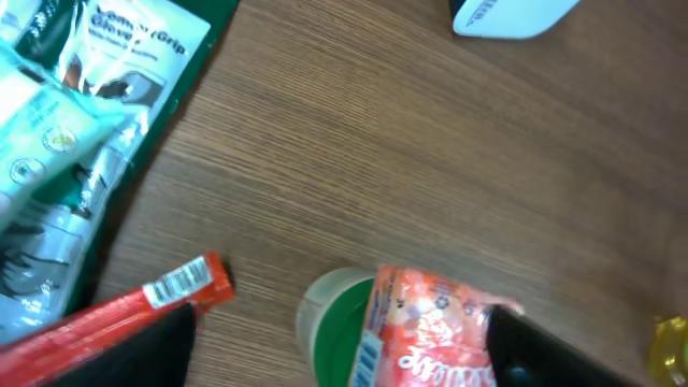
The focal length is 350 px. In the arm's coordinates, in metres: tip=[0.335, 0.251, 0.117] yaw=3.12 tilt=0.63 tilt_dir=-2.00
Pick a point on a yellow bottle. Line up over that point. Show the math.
Yellow bottle: pixel (670, 347)
Where the gripper would land: (283, 276)
Error right in the picture ≈ 0.303 m
Error up in the picture ≈ -0.058 m
Picture right, in the arm's axes = (cos(yaw), sin(yaw)) = (cos(3.12), sin(3.12)) = (-1.000, 0.022)
Picture up, in the arm's axes = (-sin(yaw), cos(yaw)) = (-0.022, -1.000)
Move = error right × picture right + error up × picture up = 0.303 × (-1.000, 0.022) + (-0.058) × (-0.022, -1.000) = (-0.302, 0.065) m
Target = tip + move = (0.335, 0.251) + (-0.302, 0.065) = (0.033, 0.316) m
Distance to move = √((-0.302)² + 0.065²) = 0.309 m
Lined up before the move (within 0.02 m)? 0.309 ≥ 0.02, so no
